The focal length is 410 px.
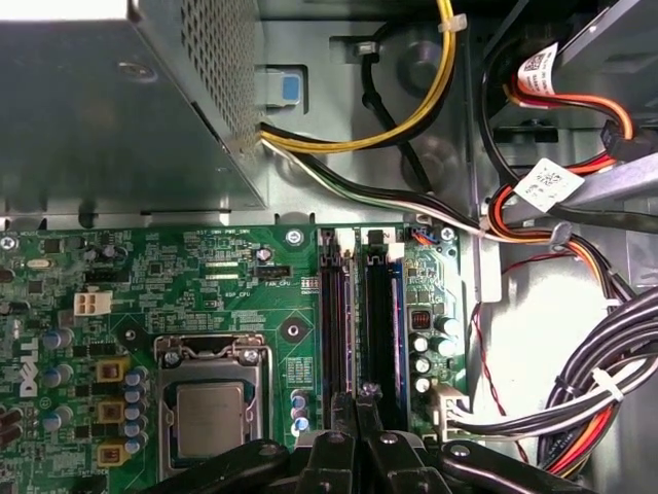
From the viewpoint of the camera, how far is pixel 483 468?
9.3 cm

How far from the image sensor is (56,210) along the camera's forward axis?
0.188 metres

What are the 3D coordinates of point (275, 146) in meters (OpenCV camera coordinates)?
(-0.024, -0.048, 0.184)

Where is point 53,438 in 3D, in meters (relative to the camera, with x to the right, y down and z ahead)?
(-0.124, 0.084, 0.182)

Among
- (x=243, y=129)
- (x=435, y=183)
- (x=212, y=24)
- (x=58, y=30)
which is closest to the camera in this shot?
(x=58, y=30)

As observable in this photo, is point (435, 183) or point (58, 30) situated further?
point (435, 183)

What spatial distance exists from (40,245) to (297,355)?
0.428 ft

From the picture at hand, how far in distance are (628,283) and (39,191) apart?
0.225m

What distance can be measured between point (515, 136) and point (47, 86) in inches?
7.85

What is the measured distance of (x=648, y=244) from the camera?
0.153 m

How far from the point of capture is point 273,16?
209 millimetres

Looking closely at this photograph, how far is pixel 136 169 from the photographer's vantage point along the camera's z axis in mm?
122

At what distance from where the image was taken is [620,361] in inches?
5.61

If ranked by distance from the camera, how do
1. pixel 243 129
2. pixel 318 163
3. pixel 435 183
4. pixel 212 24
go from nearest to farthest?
pixel 212 24 < pixel 243 129 < pixel 318 163 < pixel 435 183

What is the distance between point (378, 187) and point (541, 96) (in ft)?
0.275

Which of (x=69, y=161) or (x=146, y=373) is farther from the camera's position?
(x=146, y=373)

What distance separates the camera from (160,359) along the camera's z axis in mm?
184

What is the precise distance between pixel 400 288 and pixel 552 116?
11.2 centimetres

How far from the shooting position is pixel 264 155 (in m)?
0.195

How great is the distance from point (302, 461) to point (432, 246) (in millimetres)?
122

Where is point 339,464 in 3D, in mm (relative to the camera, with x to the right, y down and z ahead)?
(3, 48, 92)

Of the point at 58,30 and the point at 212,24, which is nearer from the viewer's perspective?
the point at 58,30

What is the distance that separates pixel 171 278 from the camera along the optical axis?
190 mm
